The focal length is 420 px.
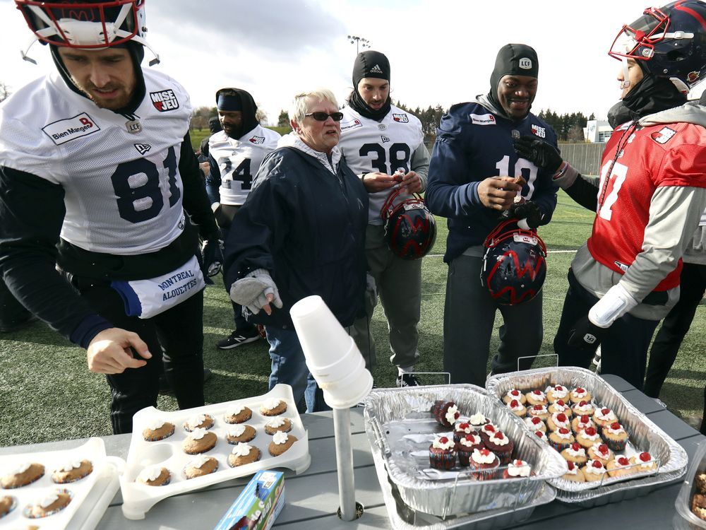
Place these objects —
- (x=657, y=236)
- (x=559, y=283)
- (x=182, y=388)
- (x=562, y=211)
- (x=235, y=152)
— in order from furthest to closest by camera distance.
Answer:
(x=562, y=211) → (x=559, y=283) → (x=235, y=152) → (x=182, y=388) → (x=657, y=236)

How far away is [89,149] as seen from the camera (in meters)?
1.58

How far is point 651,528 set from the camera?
1.18 meters

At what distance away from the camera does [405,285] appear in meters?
3.09

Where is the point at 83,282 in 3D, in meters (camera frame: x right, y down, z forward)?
(-1.15, 0.07, 1.78)

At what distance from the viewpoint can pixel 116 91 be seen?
5.23ft

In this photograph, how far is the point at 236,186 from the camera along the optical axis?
13.2 ft

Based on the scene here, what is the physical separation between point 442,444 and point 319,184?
1283mm

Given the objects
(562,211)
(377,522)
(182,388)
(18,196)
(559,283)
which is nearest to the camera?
(377,522)

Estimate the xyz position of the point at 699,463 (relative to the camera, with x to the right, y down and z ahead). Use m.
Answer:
(1.02, 0.58, 1.23)

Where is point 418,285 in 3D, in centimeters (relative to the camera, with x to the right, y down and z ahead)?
(49, 15, 315)

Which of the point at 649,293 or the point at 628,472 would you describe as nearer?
the point at 628,472

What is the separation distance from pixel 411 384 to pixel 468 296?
2.73 feet

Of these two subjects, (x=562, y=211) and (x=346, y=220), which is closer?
(x=346, y=220)

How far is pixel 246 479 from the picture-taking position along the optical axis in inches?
54.4

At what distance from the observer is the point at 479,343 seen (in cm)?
245

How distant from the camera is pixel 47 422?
292 cm

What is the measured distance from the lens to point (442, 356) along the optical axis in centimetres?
389

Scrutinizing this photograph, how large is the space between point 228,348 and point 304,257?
228 centimetres

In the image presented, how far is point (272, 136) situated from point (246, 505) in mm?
3777

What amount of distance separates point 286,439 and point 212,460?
0.25 metres

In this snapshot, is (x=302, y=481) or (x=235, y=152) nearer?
(x=302, y=481)

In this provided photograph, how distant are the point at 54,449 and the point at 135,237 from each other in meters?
0.86
